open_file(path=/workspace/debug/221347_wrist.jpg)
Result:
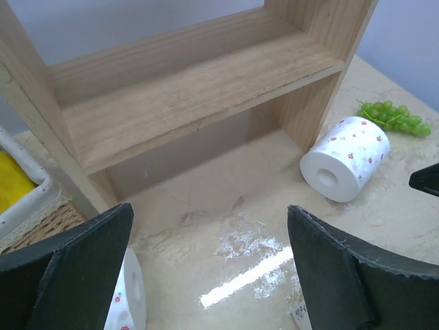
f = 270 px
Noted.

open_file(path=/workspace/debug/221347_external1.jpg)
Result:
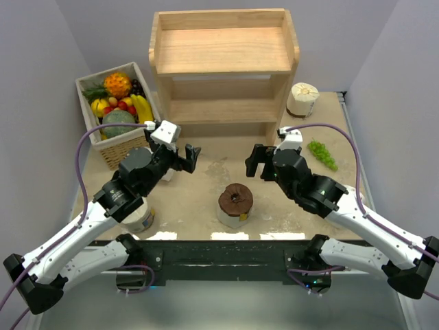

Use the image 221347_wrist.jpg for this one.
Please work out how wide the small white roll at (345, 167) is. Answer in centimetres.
Maybe 10.2 cm.
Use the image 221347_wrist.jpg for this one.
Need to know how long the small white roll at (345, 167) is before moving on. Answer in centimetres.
I'd say 15.3 cm.
